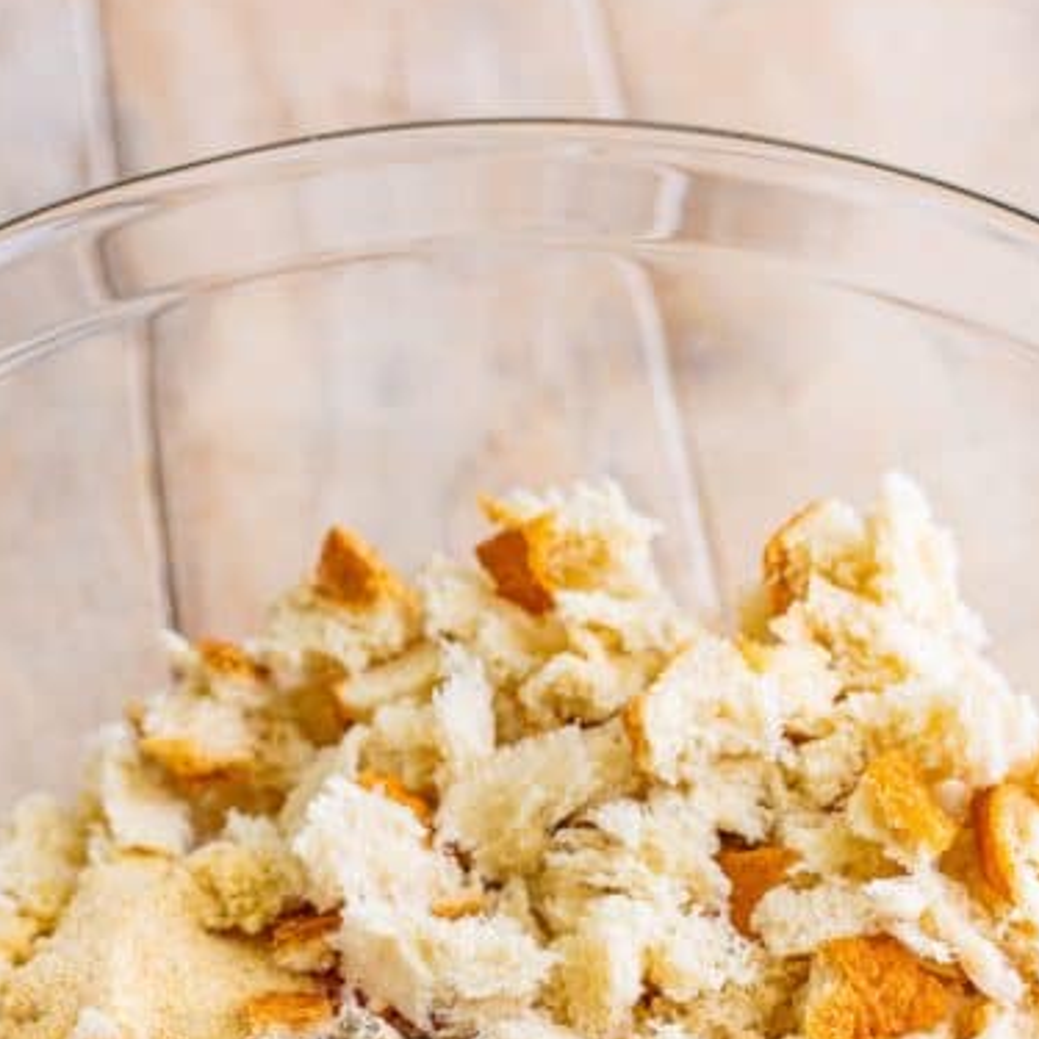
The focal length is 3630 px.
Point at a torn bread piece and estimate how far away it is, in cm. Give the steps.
Position in the image: (874, 993)
Edge pixels: (807, 1001), (960, 984)
Size in pixels = sqrt((960 - 807)^2 + (1001 - 984)^2) = 154 px
Physical size ≈ 2.4 cm
Depth = focal length * physical size / size in pixels = 3630 * 2.4 / 154 = 56.6 cm
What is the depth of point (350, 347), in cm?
71.5
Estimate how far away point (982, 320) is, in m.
0.666
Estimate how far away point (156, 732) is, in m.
0.633
